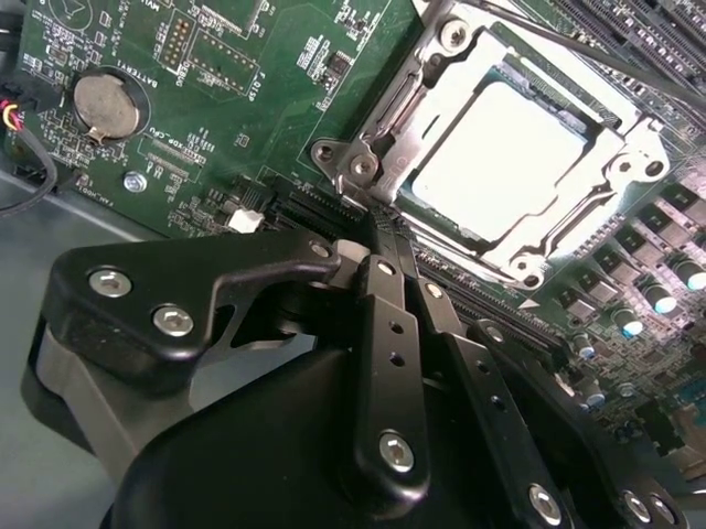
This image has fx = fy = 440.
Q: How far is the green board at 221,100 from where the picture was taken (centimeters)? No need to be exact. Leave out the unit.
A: 14
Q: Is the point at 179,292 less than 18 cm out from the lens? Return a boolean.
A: True
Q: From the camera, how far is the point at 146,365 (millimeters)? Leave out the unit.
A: 66
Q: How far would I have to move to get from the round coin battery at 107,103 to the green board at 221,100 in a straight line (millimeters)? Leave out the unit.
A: 35
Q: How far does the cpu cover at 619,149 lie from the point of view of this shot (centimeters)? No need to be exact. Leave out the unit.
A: 14
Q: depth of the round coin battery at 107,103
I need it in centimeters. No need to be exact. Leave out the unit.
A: 14
